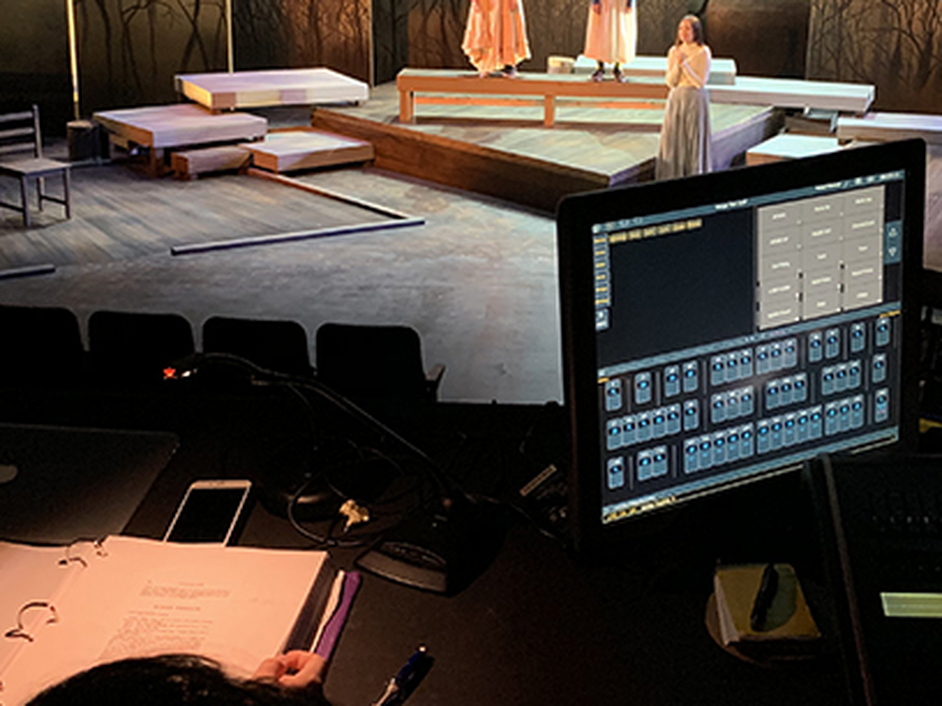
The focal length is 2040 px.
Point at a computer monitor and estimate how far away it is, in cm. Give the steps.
Position in the image: (735, 326)
Edge pixels: (569, 483), (924, 155)
Size in the image = sqrt((924 - 569)**2 + (483 - 155)**2) = 483 px
Real size ~ 43.3 cm
Depth = focal length * real size / size in the image = 2040 * 43.3 / 483 = 182.9 cm
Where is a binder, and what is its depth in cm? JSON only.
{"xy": [123, 605], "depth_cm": 174.4}
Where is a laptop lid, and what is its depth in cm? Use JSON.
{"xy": [35, 478], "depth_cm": 197.8}
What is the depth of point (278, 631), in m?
1.73
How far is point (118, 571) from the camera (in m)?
1.79
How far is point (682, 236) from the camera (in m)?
1.78
